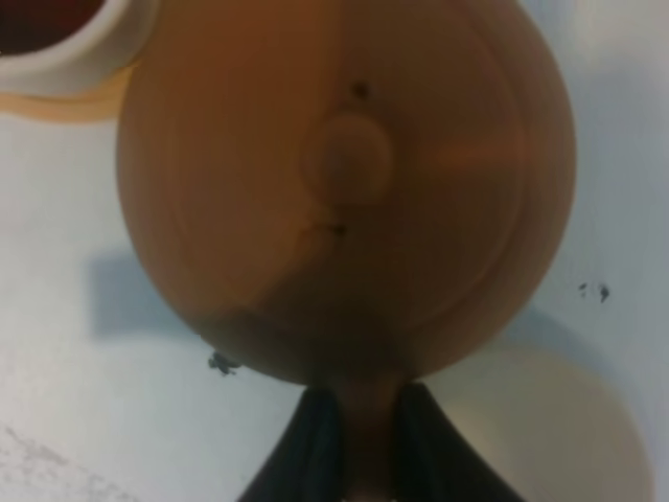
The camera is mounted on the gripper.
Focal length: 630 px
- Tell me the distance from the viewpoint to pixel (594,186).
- 18.5 centimeters.
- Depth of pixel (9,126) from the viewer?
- 15.6 centimeters.
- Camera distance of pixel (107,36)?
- 12.2 centimeters.
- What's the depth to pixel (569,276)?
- 18.8 centimeters.
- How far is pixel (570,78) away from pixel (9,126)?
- 14.7 centimeters.
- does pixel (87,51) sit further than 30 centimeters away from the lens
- No.
